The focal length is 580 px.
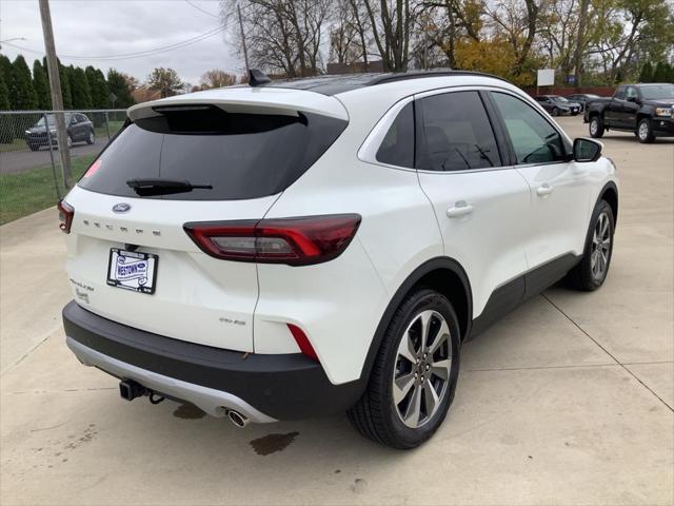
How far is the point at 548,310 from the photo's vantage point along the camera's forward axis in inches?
179

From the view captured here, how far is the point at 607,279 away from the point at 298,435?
11.5 feet

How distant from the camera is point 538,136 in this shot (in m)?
3.90

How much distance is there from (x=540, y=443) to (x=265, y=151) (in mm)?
1928

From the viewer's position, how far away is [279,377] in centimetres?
219

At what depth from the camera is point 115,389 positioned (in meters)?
3.59

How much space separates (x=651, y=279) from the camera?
514 cm

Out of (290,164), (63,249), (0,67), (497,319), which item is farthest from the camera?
(0,67)

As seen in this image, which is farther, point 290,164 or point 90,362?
point 90,362

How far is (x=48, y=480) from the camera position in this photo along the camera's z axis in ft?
9.00

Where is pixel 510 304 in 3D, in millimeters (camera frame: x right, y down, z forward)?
(1052, 310, 3504)

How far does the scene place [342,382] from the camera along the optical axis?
2295mm

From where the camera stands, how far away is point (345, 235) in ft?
7.29

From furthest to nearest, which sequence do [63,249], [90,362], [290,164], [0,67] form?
[0,67], [63,249], [90,362], [290,164]

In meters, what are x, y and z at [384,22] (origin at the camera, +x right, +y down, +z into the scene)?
(3.55, -17.03, 42.69)

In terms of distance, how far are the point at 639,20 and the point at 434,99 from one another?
6819 centimetres

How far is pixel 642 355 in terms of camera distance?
12.1ft

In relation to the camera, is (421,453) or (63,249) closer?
(421,453)

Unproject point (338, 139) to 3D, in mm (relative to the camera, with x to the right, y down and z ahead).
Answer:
(6, -464, 2367)

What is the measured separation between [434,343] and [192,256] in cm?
127

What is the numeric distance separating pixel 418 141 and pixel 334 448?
1576mm

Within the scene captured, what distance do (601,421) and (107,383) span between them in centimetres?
292

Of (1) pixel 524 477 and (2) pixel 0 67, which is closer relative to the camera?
(1) pixel 524 477
